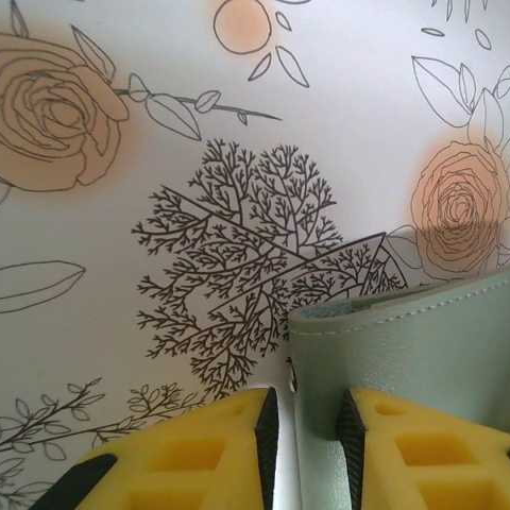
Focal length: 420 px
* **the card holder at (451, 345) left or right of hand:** right
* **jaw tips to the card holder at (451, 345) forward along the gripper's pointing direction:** 1.4cm
